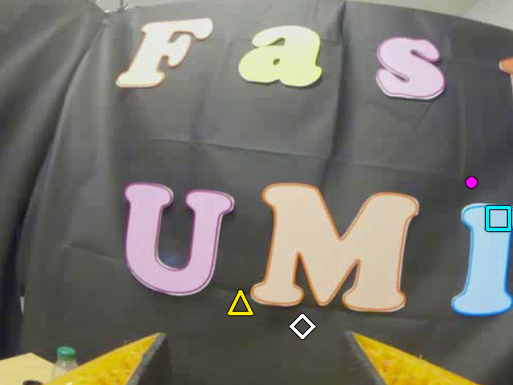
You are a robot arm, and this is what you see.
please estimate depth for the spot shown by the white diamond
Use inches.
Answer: 28.7in
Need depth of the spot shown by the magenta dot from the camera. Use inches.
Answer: 28.2in
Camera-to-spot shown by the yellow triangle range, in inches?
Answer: 30.5in
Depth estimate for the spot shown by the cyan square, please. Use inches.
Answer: 26.2in
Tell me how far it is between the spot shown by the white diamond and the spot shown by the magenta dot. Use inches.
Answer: 22.4in
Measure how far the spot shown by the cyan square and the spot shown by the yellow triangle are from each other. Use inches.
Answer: 26.3in
